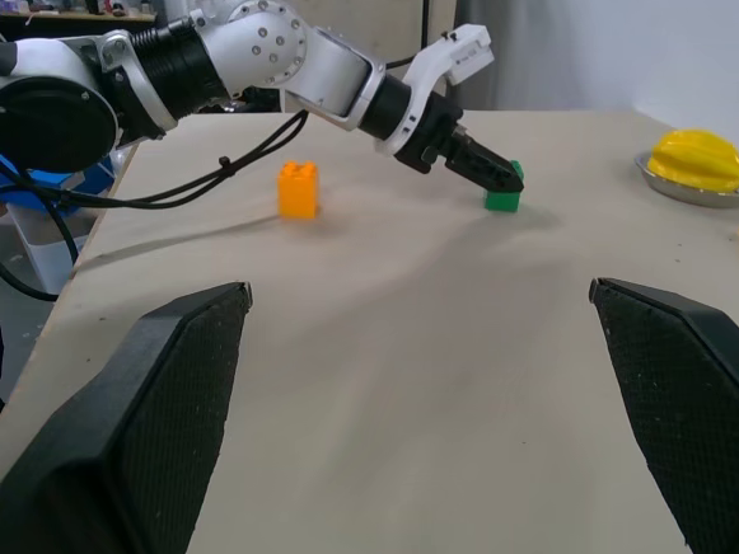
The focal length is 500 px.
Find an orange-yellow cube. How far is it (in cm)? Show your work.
Position in the image: (298, 182)
Edge pixels: (297, 164), (297, 217)
Apparent span = 217 − 164 = 53 px
Actual span ≈ 4.6 cm
Distance from the camera = focal length × actual span / apparent span = 500 × 4.6 / 53 = 43.4 cm
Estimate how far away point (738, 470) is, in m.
0.062
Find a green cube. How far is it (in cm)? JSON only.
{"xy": [499, 202], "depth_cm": 47.2}
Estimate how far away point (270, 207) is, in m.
0.462
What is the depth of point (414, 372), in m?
0.285
